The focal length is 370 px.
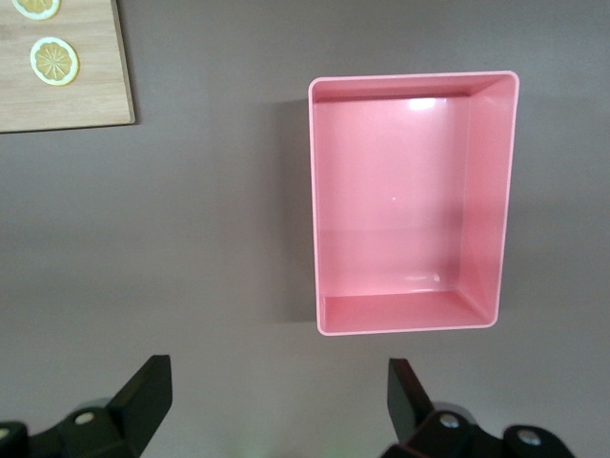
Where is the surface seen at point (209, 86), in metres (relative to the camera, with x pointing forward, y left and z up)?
(0.506, 0.135, 0.199)

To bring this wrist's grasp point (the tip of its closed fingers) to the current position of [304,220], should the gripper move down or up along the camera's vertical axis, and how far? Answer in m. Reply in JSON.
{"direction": "up", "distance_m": 0.074}

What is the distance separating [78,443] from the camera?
0.310ft

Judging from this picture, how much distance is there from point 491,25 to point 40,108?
622 mm

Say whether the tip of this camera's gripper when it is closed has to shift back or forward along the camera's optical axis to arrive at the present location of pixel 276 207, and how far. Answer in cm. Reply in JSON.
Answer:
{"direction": "forward", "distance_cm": 38.4}

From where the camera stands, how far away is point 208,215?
1.800 feet

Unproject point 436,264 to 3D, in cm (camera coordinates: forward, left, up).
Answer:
(57.4, -20.1, -5.3)

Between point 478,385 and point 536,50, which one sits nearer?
point 536,50

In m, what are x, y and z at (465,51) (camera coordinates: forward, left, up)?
(0.502, -0.217, 0.246)

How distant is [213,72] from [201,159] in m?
0.119

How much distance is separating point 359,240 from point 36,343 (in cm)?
54.4

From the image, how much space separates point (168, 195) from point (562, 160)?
1.915 ft

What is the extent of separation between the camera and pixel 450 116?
522 mm

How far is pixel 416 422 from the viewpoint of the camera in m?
0.113

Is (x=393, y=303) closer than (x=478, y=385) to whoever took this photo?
Yes

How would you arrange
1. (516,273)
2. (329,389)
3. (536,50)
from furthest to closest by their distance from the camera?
(329,389) → (516,273) → (536,50)

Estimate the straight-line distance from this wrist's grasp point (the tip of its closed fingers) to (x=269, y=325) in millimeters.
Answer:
442

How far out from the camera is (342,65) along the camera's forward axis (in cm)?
50.4

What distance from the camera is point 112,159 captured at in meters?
0.526

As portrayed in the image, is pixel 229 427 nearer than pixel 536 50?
No

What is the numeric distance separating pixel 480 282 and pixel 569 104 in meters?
0.284

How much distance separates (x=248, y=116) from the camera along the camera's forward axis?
517 mm

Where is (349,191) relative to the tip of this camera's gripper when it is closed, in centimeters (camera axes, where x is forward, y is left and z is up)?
(38.0, -7.2, 11.7)

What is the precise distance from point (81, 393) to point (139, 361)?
0.394ft

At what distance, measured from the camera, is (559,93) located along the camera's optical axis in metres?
0.517

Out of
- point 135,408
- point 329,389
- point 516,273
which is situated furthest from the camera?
point 329,389

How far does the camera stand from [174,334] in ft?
1.944
